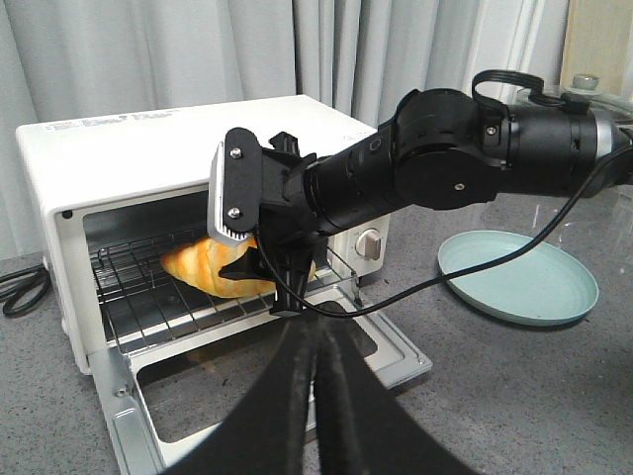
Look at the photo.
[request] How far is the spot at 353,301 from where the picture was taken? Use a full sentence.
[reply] The camera is separated from the spot at 353,301 by 55.2 centimetres.
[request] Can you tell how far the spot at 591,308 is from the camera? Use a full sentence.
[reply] The z-distance from the camera to the spot at 591,308 is 59.6 centimetres.
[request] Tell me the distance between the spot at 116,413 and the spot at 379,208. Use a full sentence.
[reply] Measured point to point, the spot at 116,413 and the spot at 379,208 are 27.6 centimetres apart.
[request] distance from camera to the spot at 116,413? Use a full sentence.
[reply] In camera coordinates, the spot at 116,413 has a depth of 40.3 centimetres.
